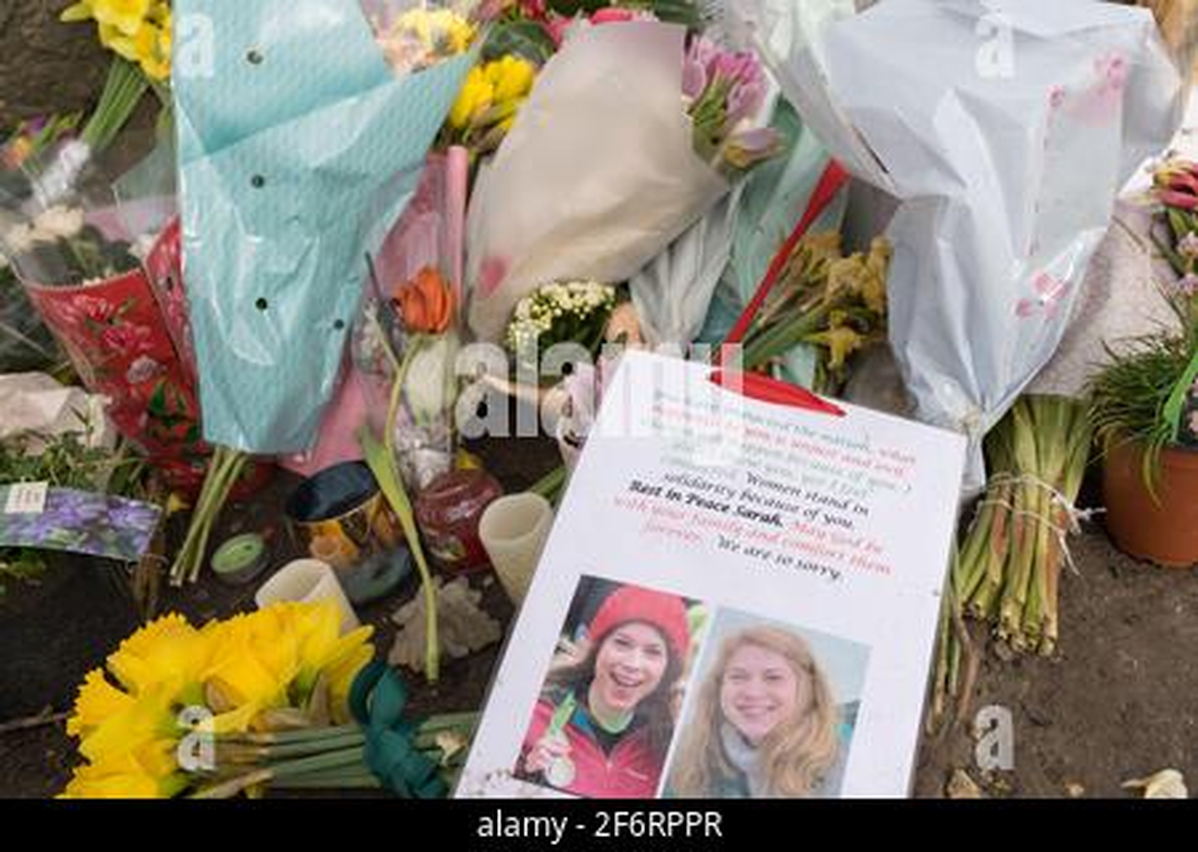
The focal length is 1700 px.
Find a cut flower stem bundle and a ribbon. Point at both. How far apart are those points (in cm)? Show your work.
Cut flower stem bundle: at (1026, 523), depth ≈ 119.9 cm
Ribbon: at (392, 736), depth ≈ 100.6 cm
Gap in the image plane ≈ 43.8 cm
Depth gap = 119.9 - 100.6 = 19.3 cm
Straight-line distance = sqrt(gap in the image plane^2 + depth gap^2) = sqrt(43.8^2 + 19.3^2) = 47.9 cm
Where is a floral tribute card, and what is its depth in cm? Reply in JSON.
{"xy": [725, 603], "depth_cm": 97.2}
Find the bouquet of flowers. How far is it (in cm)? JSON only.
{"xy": [251, 714], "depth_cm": 100.4}
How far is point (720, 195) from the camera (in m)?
1.358
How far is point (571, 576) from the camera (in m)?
0.994
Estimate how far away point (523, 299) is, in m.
1.367
